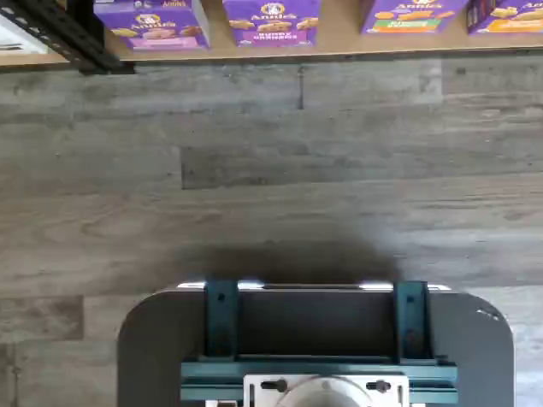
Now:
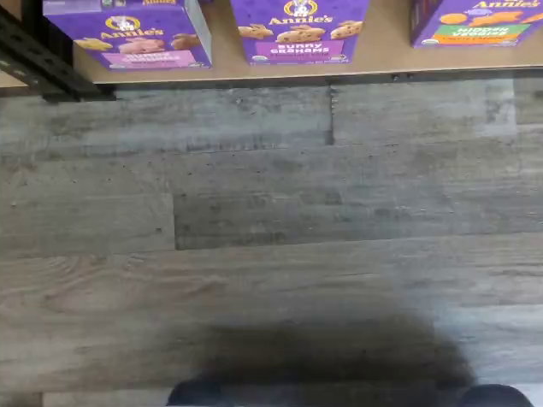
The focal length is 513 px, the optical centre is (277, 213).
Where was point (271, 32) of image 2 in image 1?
[253, 25]
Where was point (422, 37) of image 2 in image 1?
[366, 28]
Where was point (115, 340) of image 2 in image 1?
[138, 257]
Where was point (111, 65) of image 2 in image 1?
[134, 47]
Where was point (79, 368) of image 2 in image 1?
[110, 278]
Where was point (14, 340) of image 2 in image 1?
[60, 257]
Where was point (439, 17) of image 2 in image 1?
[374, 14]
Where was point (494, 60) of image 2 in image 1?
[421, 45]
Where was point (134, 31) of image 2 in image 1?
[155, 23]
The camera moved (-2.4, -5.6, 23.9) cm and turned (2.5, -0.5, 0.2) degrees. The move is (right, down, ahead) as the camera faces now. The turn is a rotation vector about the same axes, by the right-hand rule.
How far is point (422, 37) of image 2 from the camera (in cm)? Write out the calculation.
Match in image 1: (366, 28)
Lens distortion: small
With the camera's turn undone = (366, 28) rotated by (-2.5, 0.5, -0.2) degrees = (369, 52)
Disparity in x = 369 - 422 = -53 px
Pixels from centre = 369 - 277 = 92 px
Depth = (focal length × move right - pixels from centre × move ahead) / disparity = (513 × (-2.4) - 92 × 23.9) / (-53) = (-1231.2 - 2198.8) / (-53) = -3430 / (-53) = 64.7 cm
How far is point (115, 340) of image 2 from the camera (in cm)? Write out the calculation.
Match in image 1: (138, 257)
Lens distortion: small
With the camera's turn undone = (138, 257) rotated by (-2.5, 0.5, -0.2) degrees = (142, 280)
Disparity in y = 280 - 340 = -60 px
Pixels from centre = 280 - 213 = 67 px
Depth = (focal length × move down - pixels from centre × move ahead) / disparity = (513 × (-5.6) - 67 × 23.9) / (-60) = (-2872.8 - 1601.3) / (-60) = -4474.1 / (-60) = 74.6 cm
